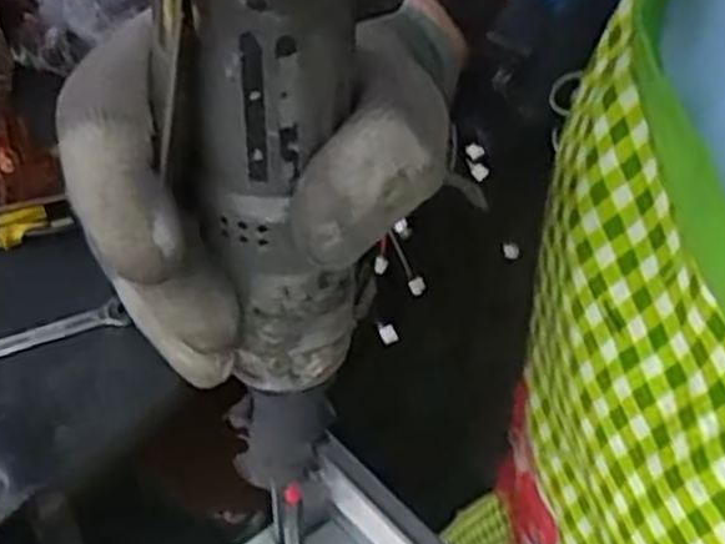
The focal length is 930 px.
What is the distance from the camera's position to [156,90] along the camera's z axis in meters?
0.208

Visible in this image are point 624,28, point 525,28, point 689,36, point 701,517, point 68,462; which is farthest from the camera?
point 68,462

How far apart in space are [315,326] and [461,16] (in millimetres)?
128

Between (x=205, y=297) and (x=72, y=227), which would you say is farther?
(x=72, y=227)

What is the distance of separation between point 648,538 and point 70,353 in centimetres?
63.3

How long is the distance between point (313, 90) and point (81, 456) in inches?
23.27

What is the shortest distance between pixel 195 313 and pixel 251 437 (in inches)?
3.07

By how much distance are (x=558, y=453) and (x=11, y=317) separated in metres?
0.624

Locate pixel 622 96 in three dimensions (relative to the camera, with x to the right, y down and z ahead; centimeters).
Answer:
(5.8, -4.0, 22.7)

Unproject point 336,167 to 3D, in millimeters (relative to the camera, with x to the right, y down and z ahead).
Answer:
(-6, -23, 210)

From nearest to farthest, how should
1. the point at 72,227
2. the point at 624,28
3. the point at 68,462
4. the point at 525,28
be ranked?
1. the point at 624,28
2. the point at 525,28
3. the point at 68,462
4. the point at 72,227

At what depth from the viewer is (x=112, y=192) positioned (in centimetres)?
20.3

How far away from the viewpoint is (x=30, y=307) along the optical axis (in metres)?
0.782

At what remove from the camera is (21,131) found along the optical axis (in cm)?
94.3

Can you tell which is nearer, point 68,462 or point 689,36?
point 689,36

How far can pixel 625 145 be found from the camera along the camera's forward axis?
0.735 feet

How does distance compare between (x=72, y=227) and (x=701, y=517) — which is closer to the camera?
(x=701, y=517)

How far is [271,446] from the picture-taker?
0.952 ft

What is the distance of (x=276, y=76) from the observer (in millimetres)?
200

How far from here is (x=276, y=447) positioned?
0.950ft

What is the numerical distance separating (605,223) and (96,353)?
24.22 inches

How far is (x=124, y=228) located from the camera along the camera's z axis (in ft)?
0.671

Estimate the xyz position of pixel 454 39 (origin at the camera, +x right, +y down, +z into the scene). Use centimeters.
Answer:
(2.9, -7.6, 31.5)
